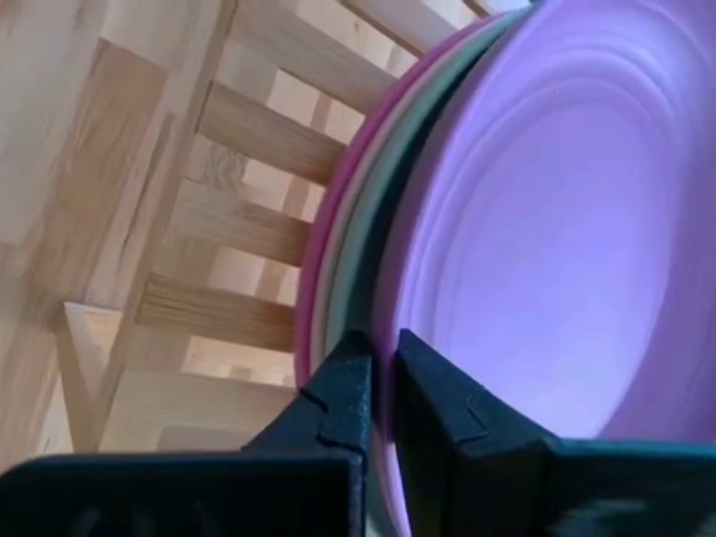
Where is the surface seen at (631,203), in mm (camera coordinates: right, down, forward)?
(96, -23, 175)

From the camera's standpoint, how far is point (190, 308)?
134mm

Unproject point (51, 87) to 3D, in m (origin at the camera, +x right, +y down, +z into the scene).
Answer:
(-0.159, -0.094, 0.241)

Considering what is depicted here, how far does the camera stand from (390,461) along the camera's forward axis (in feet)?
0.320

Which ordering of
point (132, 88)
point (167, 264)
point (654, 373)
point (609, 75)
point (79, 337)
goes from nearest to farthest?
1. point (167, 264)
2. point (609, 75)
3. point (654, 373)
4. point (79, 337)
5. point (132, 88)

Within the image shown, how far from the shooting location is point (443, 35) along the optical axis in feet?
0.546

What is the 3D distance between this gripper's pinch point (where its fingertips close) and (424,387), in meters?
0.033

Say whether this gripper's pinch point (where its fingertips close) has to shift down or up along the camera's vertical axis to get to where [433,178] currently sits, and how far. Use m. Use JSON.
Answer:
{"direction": "up", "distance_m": 0.037}

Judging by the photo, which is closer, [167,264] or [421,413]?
[421,413]

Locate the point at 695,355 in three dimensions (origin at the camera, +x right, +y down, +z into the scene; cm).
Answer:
(13.1, 3.4, 19.4)

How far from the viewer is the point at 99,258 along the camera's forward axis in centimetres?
26.9

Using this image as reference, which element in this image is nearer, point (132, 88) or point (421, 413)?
point (421, 413)

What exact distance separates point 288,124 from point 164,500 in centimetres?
12.2

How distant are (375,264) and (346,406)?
4.6 centimetres

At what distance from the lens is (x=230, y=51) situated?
0.423 ft

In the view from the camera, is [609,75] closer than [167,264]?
No

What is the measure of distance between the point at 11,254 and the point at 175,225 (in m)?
0.178

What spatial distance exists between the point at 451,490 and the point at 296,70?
119 mm

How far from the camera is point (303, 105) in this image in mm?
143

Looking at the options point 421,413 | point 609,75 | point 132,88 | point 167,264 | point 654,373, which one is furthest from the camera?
point 132,88

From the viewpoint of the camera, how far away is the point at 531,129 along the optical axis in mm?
142

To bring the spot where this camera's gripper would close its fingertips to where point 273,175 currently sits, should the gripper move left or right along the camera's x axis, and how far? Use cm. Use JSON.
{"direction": "left", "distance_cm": 2.9}

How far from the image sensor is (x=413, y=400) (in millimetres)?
79

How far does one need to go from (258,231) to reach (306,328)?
0.118ft

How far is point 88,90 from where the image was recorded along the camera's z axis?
0.251 metres

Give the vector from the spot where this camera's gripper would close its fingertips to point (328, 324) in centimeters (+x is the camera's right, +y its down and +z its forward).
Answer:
(-1.1, -0.5, 0.7)

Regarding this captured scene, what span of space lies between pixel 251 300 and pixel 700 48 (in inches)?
6.36
